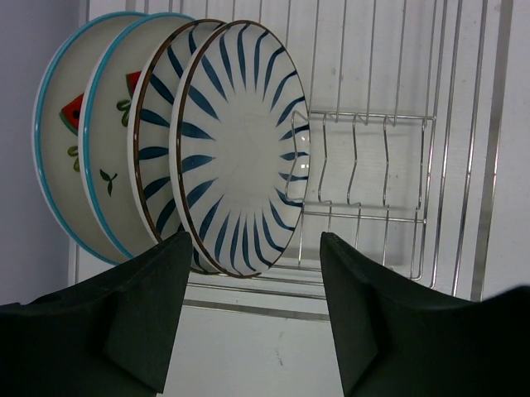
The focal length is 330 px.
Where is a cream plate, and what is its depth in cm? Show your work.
Pixel: (105, 107)
Edges: (106, 235), (144, 18)
Size in the image = sqrt((144 - 106)^2 + (235 - 18)^2) = 220 px
Actual size ≈ 14.3 cm
Depth = focal length * actual size / size in the image = 330 * 14.3 / 220 = 21.4 cm
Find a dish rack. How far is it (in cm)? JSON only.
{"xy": [398, 74], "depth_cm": 35.1}
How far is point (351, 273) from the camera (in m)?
0.094
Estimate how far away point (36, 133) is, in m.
0.188
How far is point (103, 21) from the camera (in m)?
0.208
